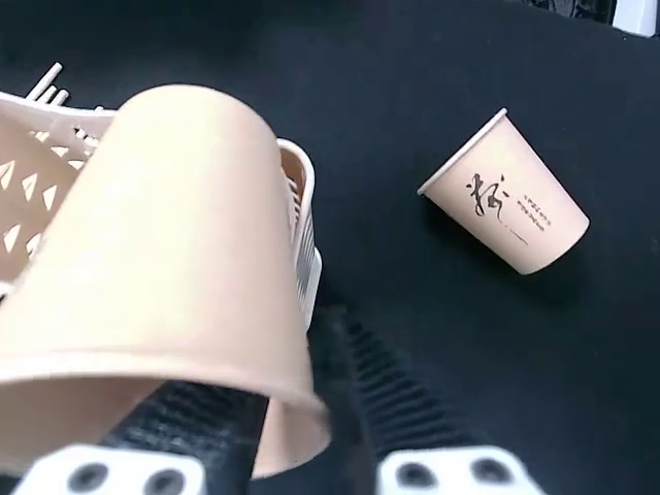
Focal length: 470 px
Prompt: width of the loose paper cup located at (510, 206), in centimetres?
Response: 5.5 cm

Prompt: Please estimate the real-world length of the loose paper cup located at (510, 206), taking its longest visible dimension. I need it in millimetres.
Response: 83 mm

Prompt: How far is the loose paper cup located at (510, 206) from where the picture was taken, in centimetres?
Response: 26.1 cm

